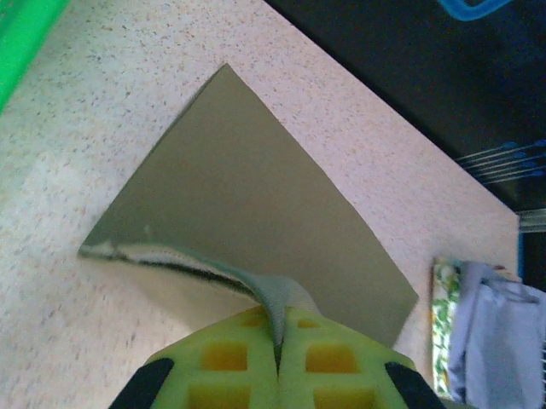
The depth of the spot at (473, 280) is 0.47 m.
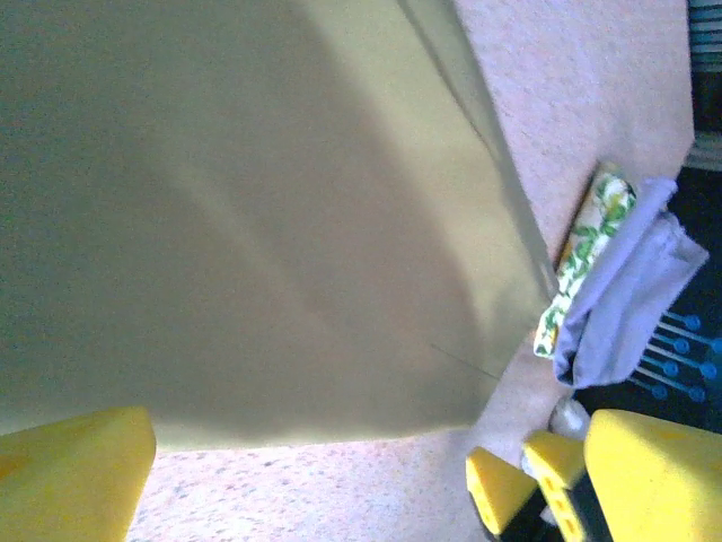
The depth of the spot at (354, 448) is 0.30 m.
